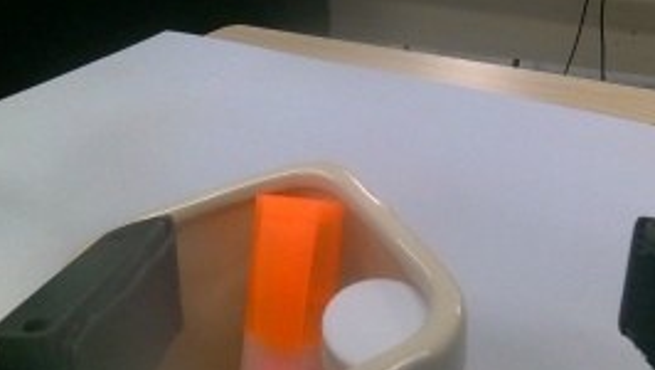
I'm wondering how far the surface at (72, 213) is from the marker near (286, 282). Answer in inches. 10.4
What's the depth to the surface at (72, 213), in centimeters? 35.3
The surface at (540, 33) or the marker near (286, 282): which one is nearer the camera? marker near (286, 282)
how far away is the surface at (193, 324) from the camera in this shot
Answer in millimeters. 165
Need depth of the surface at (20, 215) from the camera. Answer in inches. 14.1
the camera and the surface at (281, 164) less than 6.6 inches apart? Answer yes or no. no
